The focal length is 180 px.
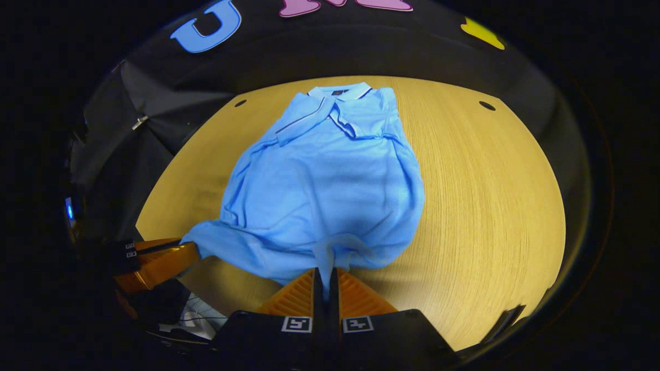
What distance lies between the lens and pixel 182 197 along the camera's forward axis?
12.14 inches

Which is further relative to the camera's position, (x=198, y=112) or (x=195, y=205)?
(x=198, y=112)

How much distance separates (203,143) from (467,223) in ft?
2.179

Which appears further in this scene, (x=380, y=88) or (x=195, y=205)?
(x=380, y=88)

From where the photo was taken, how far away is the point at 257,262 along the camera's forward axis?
0.159 m

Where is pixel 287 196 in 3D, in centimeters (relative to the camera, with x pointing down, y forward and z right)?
(1.7, 23.8, -5.9)

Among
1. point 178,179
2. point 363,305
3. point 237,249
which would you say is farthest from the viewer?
point 178,179

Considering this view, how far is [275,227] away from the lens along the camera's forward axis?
20.4 centimetres

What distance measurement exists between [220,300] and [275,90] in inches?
28.27

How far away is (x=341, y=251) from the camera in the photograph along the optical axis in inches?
6.56

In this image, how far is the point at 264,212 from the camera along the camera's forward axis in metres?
0.226

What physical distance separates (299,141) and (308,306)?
11.38 inches

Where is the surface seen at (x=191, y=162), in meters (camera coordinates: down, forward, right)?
(-0.080, 0.389, -0.395)

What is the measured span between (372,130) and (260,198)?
21.7cm

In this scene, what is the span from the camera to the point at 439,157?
241 mm

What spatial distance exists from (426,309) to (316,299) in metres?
0.139

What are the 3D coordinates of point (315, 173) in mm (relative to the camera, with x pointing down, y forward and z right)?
(-20, 255, -21)

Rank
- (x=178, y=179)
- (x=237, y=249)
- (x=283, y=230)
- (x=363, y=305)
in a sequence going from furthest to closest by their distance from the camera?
1. (x=178, y=179)
2. (x=283, y=230)
3. (x=237, y=249)
4. (x=363, y=305)

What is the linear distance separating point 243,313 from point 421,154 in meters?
0.298

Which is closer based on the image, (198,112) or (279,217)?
(279,217)

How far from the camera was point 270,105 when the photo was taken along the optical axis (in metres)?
0.470

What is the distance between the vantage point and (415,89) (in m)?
0.398

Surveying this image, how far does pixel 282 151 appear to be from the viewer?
0.299 metres
